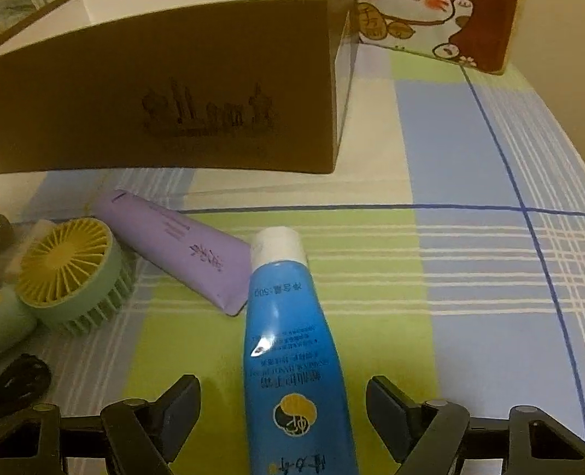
Query: I need to know which is nearer the camera, pixel 11,29 or pixel 154,83. Tell me briefly.
Result: Pixel 154,83 is the nearer one.
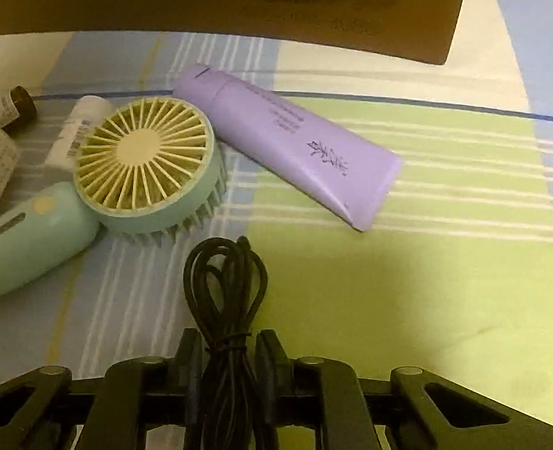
Query: I need to know which is nearer the camera, pixel 546,323 or pixel 319,94. Tell me briefly.
Result: Pixel 546,323 is the nearer one.
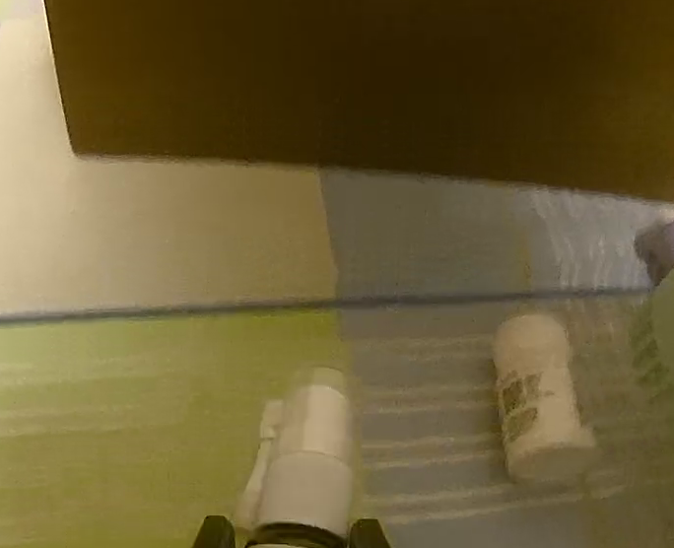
Query: I need to know which is nearer the camera, pixel 658,179 or pixel 172,87. Tell me briefly.
Result: Pixel 172,87 is the nearer one.
